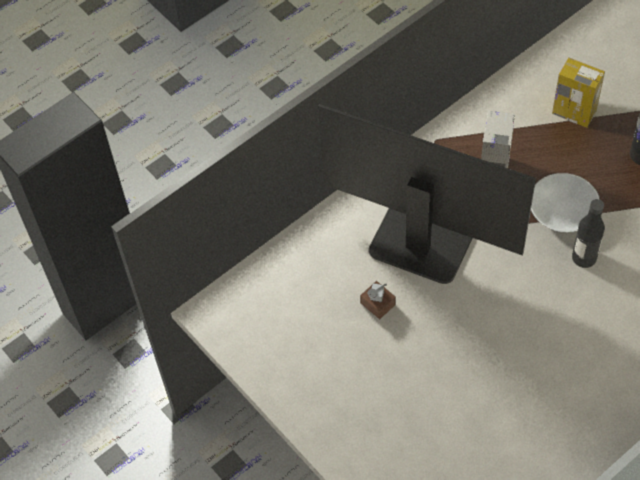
Camera distance of the monitor at (426, 192), in m? Return JSON. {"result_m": 3.02}
The point at (514, 172) and the bowl at (562, 201): which one is nearer to the camera? Return JSON. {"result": "point at (514, 172)"}
Need the closer of the bottle at (589, 236) and the point at (321, 49) to the camera. Return JSON. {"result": "bottle at (589, 236)"}
Tell me if the box at (578, 92) is nearer to the camera than 1 metre. Return JSON. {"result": false}
